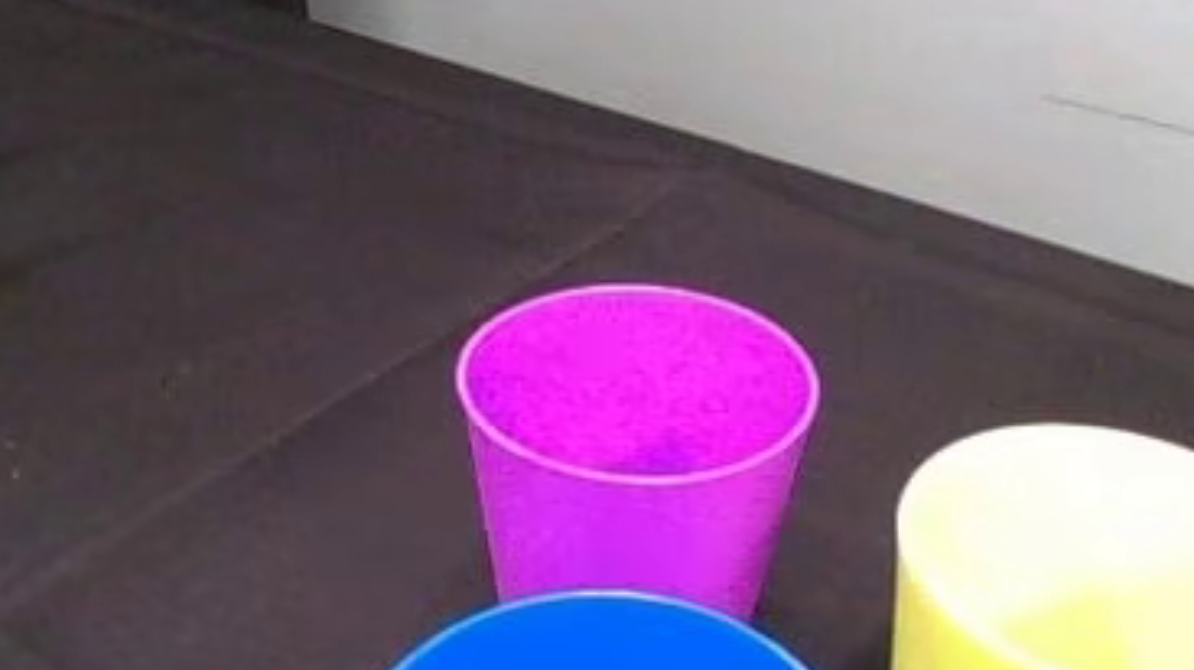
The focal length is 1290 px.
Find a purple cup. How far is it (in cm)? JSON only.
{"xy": [639, 417], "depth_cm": 26.9}
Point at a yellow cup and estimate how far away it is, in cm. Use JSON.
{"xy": [1124, 619], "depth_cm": 22.2}
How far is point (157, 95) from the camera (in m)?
0.55
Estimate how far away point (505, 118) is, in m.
0.53
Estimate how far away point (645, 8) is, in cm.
82.4
